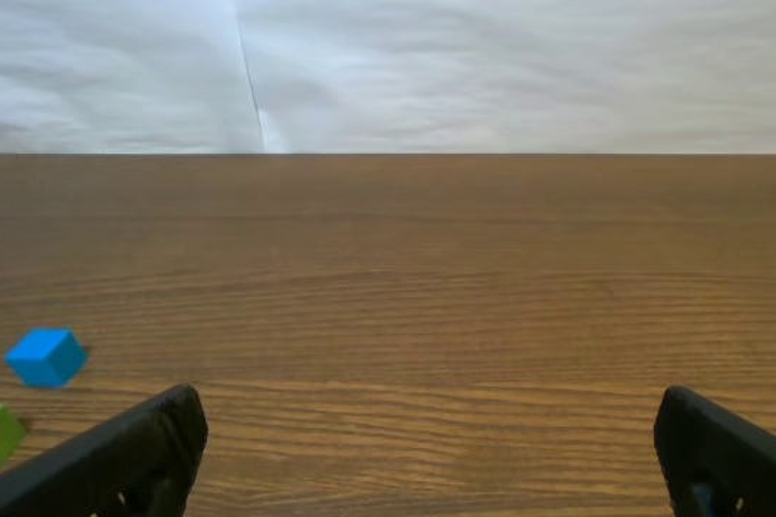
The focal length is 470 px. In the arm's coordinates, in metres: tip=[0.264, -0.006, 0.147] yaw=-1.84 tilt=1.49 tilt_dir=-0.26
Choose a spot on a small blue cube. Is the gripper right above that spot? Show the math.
Small blue cube: pixel (45, 358)
Spot straight below the gripper: below the picture
Offset right in the picture ≈ -0.246 m
Offset up in the picture ≈ 0.141 m
Picture right, in the arm's axes = (cos(yaw), sin(yaw)) = (cos(-1.84), sin(-1.84)) = (-0.266, -0.964)
Picture up, in the arm's axes = (-sin(yaw), cos(yaw)) = (0.964, -0.266)
Move = offset right × picture right + offset up × picture up = -0.246 × (-0.266, -0.964) + 0.141 × (0.964, -0.266) = (0.201, 0.200) m
Target = tip + move = (0.264, -0.006) + (0.201, 0.200) = (0.465, 0.194) m
Length of the move = √(0.201² + 0.200²) = 0.284 m
Lined up (within 0.02 m)? 0.284 ≥ 0.02, so no
